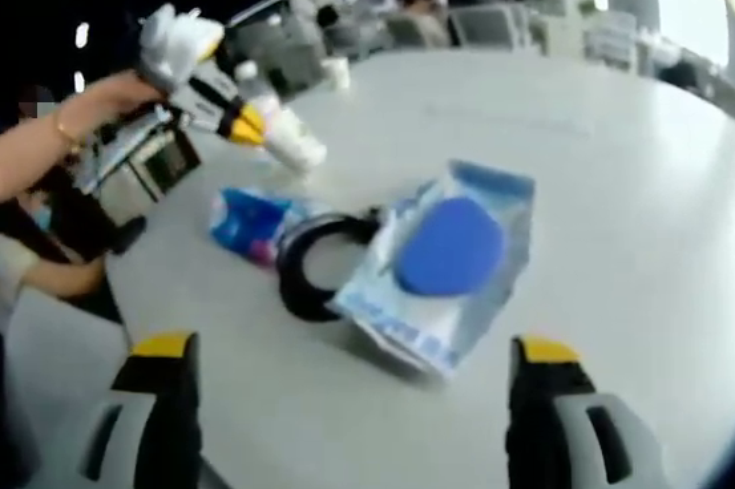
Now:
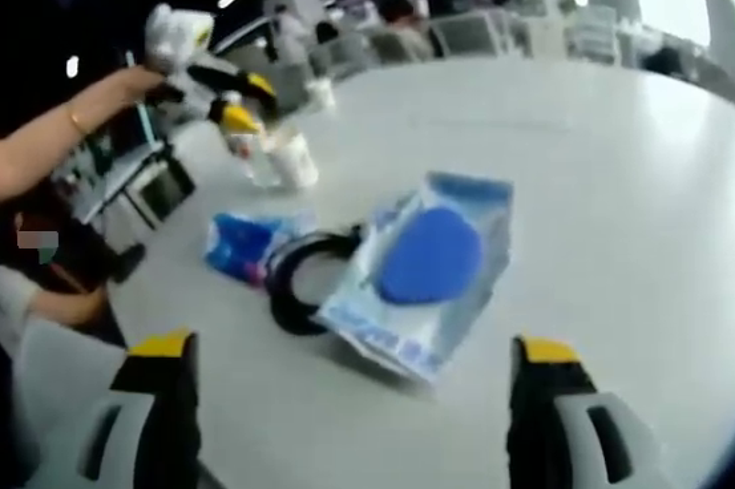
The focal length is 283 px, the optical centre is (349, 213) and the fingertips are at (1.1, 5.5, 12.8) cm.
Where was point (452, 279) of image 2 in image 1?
[473, 273]
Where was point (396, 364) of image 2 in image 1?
[416, 358]
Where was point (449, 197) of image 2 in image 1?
[471, 187]
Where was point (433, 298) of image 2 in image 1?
[454, 291]
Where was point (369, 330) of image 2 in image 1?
[388, 321]
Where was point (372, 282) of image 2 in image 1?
[391, 270]
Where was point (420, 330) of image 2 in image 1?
[440, 323]
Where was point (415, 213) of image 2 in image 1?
[436, 201]
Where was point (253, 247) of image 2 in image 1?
[263, 225]
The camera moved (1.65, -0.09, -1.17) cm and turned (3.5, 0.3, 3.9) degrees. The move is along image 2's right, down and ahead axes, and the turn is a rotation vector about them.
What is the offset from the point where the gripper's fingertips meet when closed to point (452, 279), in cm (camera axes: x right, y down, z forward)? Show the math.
In image 1: (473, 273)
Lens distortion: too large to triangulate
Estimated depth ~ 20.9 cm
Right of the camera ~ 8.1 cm
Down from the camera ~ 5.3 cm
From the fingertips = (right, down, depth) - fingertips = (8.1, 5.3, 20.9) - (1.1, 5.5, 12.8) = (7.0, -0.2, 8.1) cm
Is that point where the fingertips would close? no
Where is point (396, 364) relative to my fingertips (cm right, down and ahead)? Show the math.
In image 1: (416, 358)
Lens distortion: too large to triangulate
Estimated depth ~ 16.5 cm
Right of the camera ~ 3.1 cm
Down from the camera ~ 10.0 cm
From the fingertips = (right, down, depth) - fingertips = (3.1, 10.0, 16.5) - (1.1, 5.5, 12.8) = (2.0, 4.5, 3.7) cm
Is that point where the fingertips would close? no
